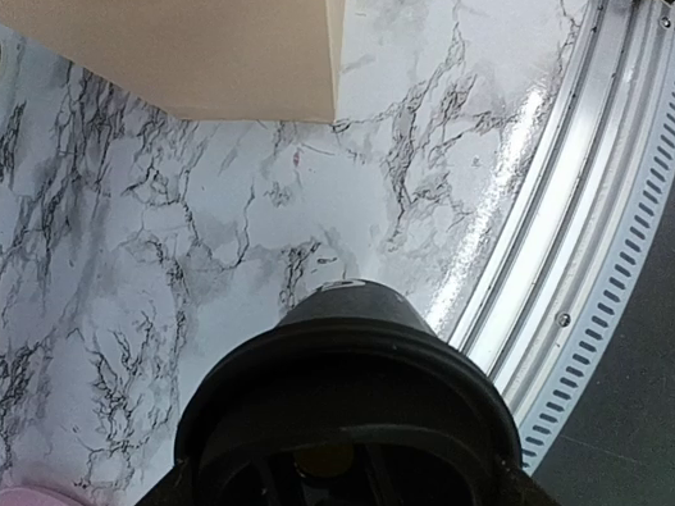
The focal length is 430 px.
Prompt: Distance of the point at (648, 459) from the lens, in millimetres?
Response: Roughly 299 mm

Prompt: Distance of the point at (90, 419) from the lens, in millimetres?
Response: Roughly 302 mm

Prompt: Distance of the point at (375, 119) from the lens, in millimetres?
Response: Roughly 277 mm

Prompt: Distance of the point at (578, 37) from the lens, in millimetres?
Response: Roughly 268 mm

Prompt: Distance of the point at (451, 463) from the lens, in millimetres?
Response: Roughly 75 mm

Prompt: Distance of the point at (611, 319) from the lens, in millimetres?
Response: Roughly 289 mm

